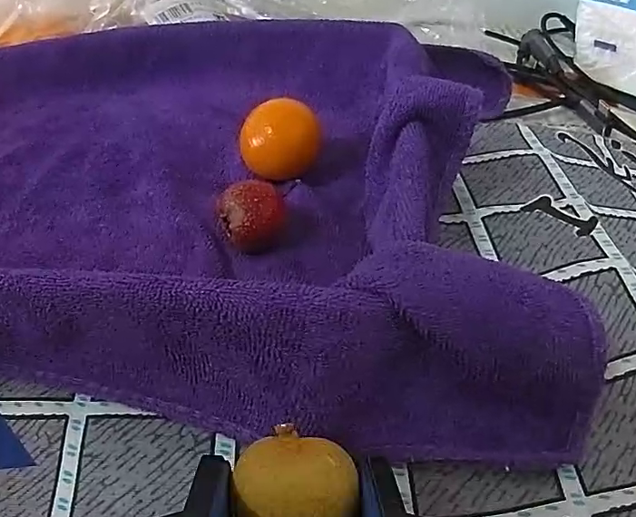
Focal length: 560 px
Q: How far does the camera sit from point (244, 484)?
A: 10 cm or so.
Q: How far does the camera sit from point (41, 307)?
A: 13 cm or so.
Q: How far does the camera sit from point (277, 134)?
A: 20 cm or so.
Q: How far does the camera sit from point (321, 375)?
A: 12 cm or so.
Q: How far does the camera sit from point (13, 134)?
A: 27 cm or so.
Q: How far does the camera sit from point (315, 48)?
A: 27 cm or so.
